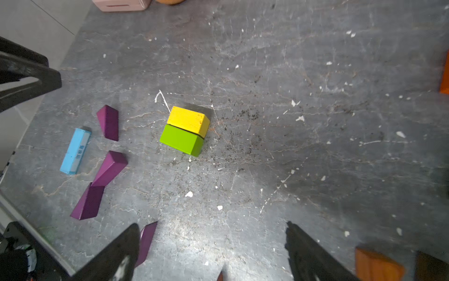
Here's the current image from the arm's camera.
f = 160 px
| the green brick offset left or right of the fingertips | Left: 63 millimeters |
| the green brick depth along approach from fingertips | 154 millimeters |
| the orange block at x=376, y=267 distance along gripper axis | 23 millimeters |
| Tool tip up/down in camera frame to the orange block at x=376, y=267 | Down |
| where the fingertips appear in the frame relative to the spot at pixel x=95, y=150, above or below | Below |
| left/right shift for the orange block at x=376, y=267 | Right: 154 millimeters |
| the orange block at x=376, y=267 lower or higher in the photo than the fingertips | Lower |
